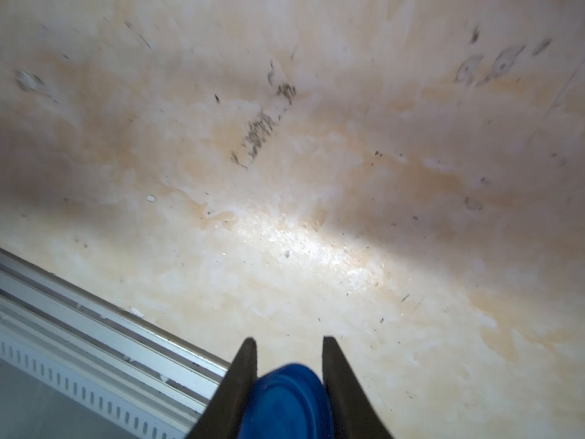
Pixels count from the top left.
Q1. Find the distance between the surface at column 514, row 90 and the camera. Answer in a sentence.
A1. It's 12.3 cm away.

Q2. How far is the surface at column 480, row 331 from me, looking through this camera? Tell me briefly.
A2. Maybe 15.5 cm.

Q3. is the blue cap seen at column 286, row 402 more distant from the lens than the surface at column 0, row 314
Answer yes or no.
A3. no

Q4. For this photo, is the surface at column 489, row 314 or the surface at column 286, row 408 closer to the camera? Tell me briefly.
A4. Looks like the surface at column 286, row 408.

